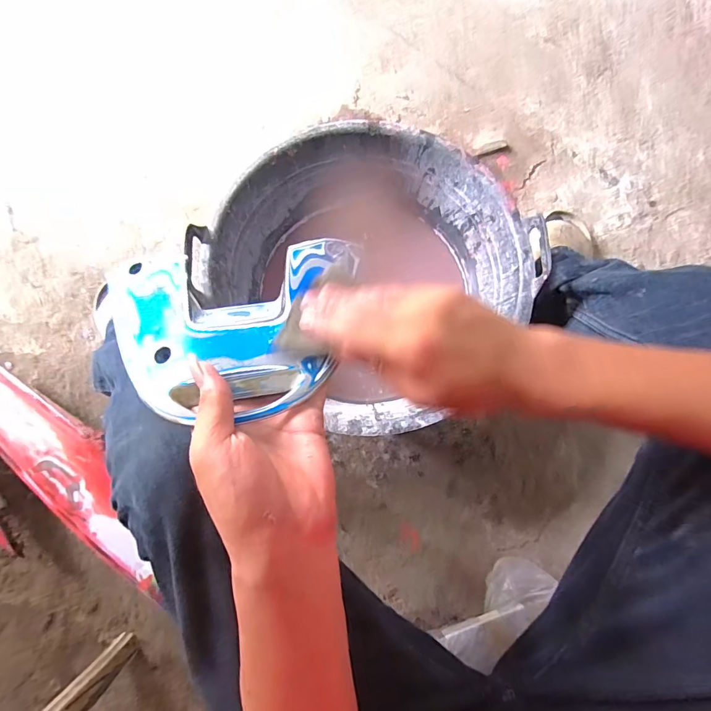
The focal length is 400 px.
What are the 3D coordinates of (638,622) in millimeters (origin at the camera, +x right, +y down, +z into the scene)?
(216, 204, 308)

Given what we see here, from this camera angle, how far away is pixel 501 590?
22.49 inches

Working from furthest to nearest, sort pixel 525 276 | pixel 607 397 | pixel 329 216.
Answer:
pixel 329 216 → pixel 525 276 → pixel 607 397

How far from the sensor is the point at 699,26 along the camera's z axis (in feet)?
3.085

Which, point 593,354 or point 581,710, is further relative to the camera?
point 581,710

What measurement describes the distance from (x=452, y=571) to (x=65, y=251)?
0.905m

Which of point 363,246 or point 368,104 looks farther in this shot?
point 368,104

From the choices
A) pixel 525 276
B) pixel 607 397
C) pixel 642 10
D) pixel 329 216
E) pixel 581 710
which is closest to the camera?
pixel 607 397

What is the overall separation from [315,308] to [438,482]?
19.09 inches

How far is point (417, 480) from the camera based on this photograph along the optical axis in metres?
0.673

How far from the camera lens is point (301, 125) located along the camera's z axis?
0.863 metres

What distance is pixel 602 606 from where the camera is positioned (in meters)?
0.332

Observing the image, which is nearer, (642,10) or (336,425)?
(336,425)

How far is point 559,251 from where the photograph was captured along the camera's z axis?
681 mm

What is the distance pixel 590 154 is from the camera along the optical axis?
2.790 ft

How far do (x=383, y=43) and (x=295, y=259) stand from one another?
2.868ft

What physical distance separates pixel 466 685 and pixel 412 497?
0.330 m

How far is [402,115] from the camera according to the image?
2.881 ft

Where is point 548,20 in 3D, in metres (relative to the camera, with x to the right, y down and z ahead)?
(0.457, -0.797, 0.958)

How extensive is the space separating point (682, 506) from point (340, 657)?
0.267 m

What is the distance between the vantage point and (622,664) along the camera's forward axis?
313 mm

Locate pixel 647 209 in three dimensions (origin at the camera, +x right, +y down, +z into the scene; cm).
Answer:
(58.7, -29.3, 81.2)

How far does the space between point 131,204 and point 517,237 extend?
734 millimetres
